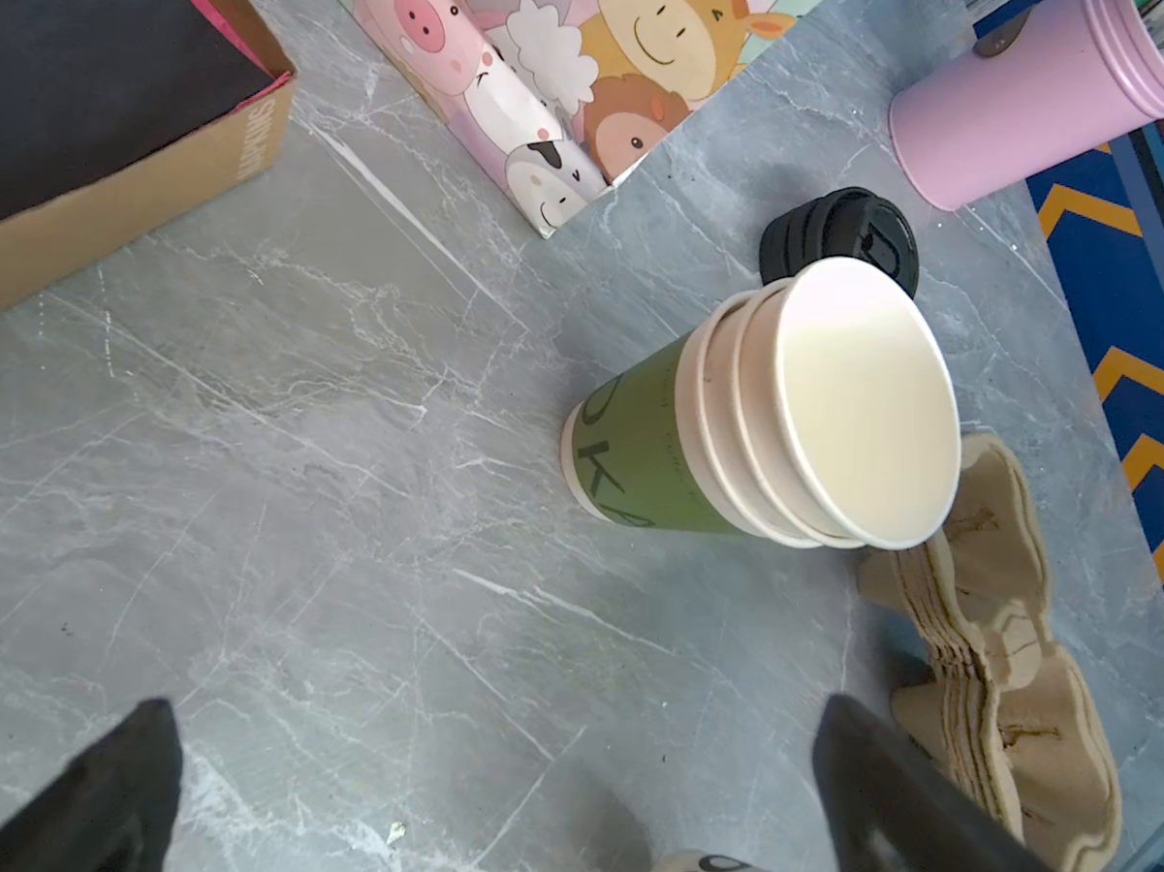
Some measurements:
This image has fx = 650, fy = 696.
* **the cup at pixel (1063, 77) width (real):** 10.3 cm
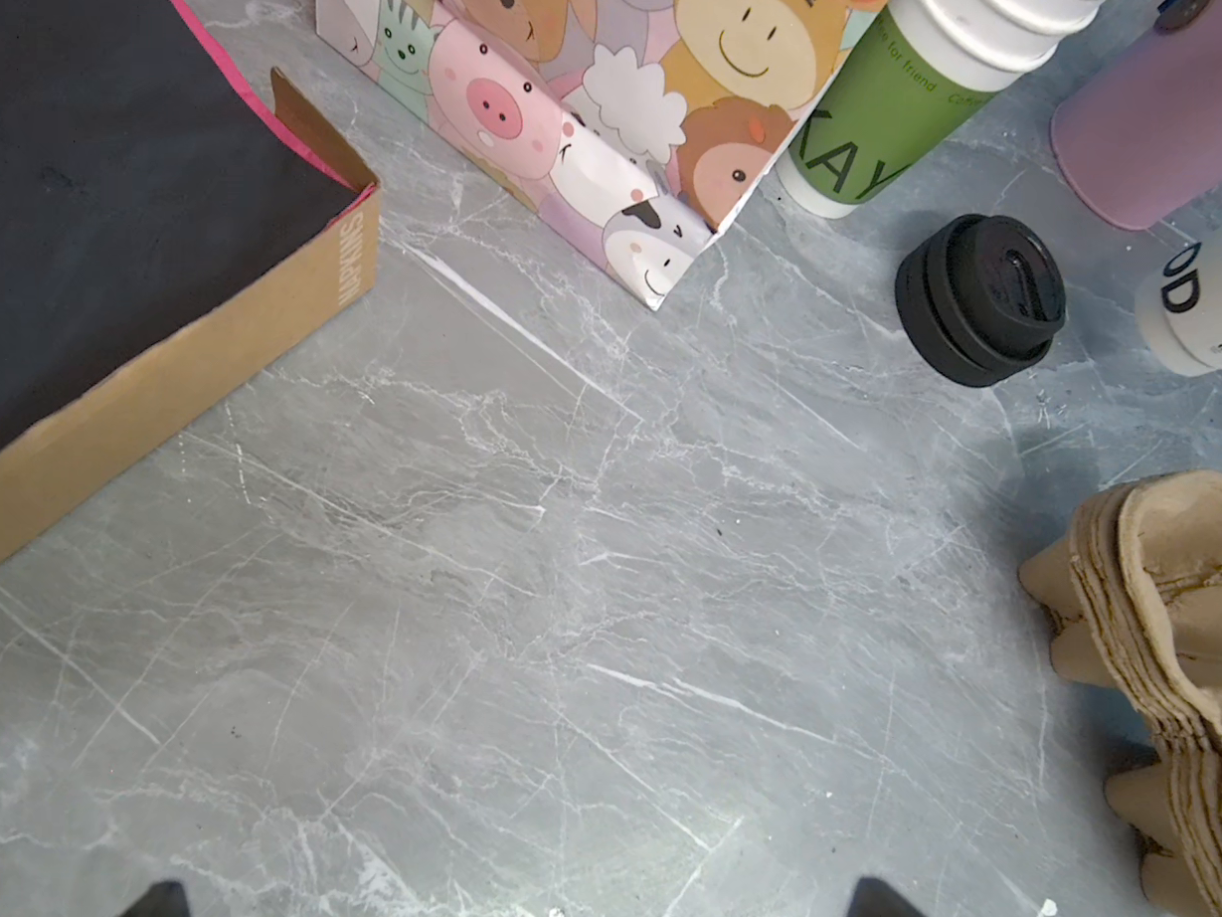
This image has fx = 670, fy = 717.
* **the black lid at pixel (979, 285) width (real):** 8.9 cm
